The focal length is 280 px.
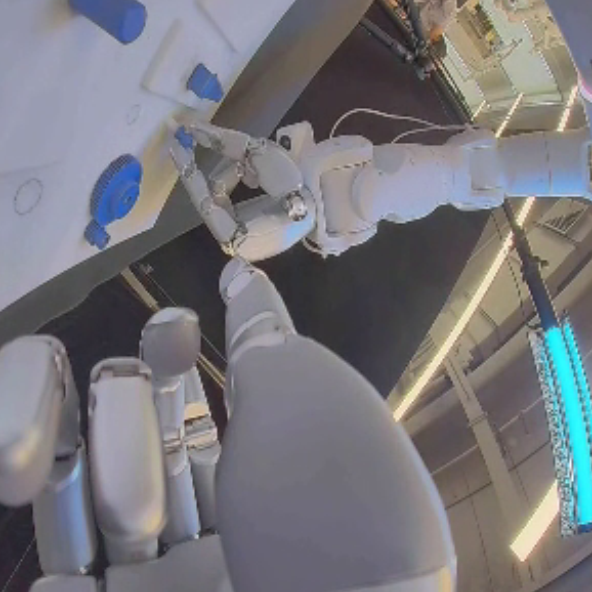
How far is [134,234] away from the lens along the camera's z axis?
34.9cm

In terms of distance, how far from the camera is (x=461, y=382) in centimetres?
245.1

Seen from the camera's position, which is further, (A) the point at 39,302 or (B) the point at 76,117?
(A) the point at 39,302

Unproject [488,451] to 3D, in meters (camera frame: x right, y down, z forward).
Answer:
(1.578, 0.882, 1.802)

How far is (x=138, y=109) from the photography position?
19.7 centimetres

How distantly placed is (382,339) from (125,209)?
105.5 cm

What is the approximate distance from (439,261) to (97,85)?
3.821ft

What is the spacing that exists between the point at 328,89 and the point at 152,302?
0.800m

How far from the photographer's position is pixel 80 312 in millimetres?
684

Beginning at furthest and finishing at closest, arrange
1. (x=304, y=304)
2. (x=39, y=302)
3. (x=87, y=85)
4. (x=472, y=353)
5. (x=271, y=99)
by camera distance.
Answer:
1. (x=472, y=353)
2. (x=304, y=304)
3. (x=271, y=99)
4. (x=39, y=302)
5. (x=87, y=85)

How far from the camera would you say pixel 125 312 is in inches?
32.33

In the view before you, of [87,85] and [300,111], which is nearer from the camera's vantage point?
[87,85]

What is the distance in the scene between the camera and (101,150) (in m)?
0.184

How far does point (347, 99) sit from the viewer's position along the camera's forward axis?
0.740 m

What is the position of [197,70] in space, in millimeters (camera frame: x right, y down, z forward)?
(-80, -169, 220)

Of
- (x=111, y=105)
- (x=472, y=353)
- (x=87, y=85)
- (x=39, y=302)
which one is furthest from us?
(x=472, y=353)

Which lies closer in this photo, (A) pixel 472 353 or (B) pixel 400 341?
(B) pixel 400 341

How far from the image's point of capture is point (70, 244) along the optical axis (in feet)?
0.693

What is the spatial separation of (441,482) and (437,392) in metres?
0.844

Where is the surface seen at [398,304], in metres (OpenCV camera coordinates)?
(0.411, 0.016, 1.097)

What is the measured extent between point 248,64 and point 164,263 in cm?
72.6

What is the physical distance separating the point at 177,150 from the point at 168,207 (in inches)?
6.15

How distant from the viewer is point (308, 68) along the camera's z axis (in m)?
0.611
